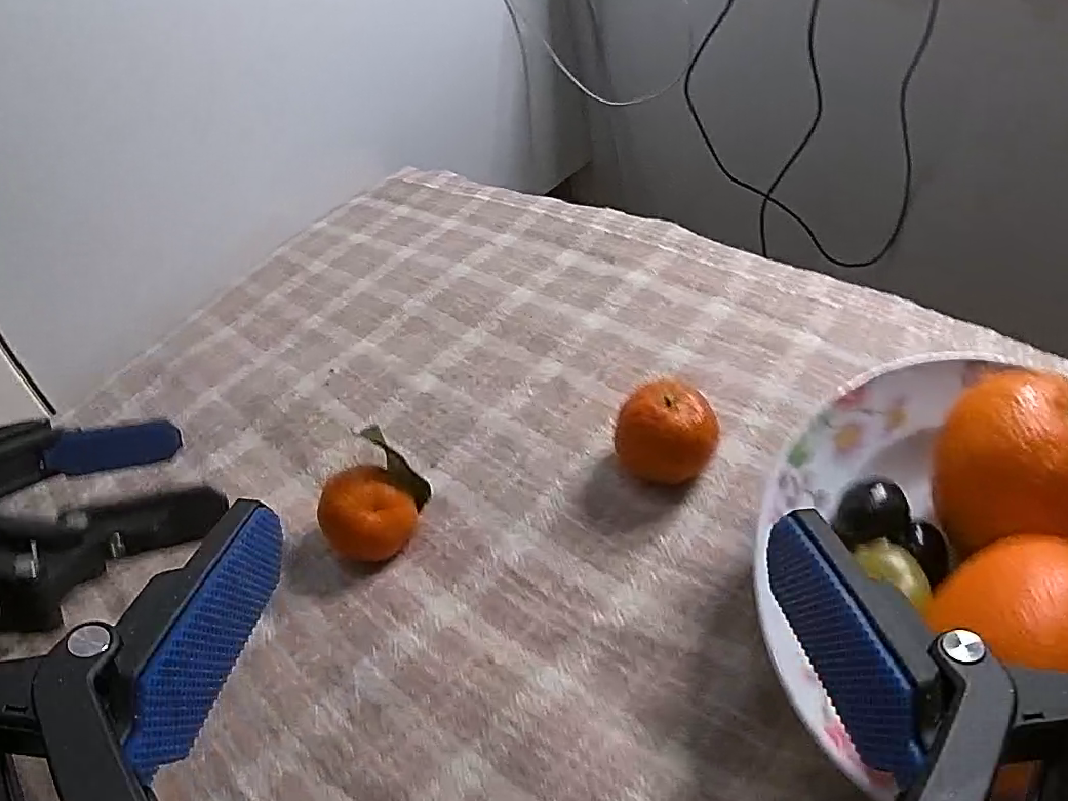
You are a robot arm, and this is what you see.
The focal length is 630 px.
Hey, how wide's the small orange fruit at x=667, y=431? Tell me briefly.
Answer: Approximately 1.5 inches.
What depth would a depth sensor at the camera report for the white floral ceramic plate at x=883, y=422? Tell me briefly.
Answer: 8.0 inches, roughly.
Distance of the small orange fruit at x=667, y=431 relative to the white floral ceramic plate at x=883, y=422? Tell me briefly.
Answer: Approximately 3.3 inches.
